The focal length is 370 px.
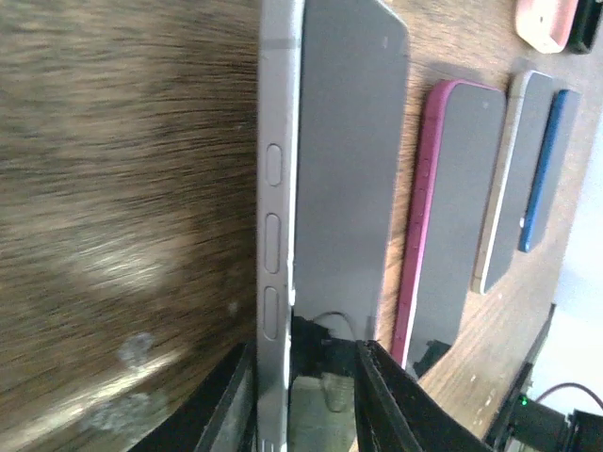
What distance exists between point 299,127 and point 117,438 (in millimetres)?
75

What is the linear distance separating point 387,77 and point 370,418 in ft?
0.28

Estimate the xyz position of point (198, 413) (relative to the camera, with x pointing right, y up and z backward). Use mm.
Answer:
(-18, -31, -61)

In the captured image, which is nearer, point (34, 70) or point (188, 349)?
point (34, 70)

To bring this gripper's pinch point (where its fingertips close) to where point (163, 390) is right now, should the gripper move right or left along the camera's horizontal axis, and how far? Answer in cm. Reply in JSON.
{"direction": "left", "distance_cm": 3.3}

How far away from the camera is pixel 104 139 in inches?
2.49

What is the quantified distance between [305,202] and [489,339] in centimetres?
33.7

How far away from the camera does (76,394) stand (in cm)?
7.0

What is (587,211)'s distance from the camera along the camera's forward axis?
2.200 ft

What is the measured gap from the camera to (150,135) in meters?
0.07

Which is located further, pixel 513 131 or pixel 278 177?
pixel 513 131

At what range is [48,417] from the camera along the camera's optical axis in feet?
0.22

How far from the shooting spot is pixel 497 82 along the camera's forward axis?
20.2 cm

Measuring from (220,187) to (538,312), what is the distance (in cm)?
63.9

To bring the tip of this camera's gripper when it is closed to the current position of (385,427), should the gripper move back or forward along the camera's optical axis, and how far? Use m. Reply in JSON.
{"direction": "back", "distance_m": 0.027}

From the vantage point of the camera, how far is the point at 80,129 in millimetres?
60

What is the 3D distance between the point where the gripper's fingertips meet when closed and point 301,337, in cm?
1.4

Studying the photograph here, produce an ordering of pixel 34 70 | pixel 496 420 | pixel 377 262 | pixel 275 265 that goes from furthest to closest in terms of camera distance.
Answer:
1. pixel 496 420
2. pixel 377 262
3. pixel 275 265
4. pixel 34 70

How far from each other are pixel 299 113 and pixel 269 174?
12 millimetres

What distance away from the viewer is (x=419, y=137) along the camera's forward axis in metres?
0.15

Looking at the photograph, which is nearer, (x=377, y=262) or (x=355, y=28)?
(x=355, y=28)

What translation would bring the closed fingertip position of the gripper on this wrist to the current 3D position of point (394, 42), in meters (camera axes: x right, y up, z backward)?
(0.024, 0.085, -0.005)

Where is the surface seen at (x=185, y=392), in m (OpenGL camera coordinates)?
(-0.029, -0.040, -0.089)

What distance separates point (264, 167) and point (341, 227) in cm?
3.1

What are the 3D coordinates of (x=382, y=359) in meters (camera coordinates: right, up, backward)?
(0.017, -0.029, -0.081)

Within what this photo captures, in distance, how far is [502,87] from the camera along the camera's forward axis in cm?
21.0

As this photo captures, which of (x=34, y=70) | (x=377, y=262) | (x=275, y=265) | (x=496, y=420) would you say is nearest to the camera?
(x=34, y=70)
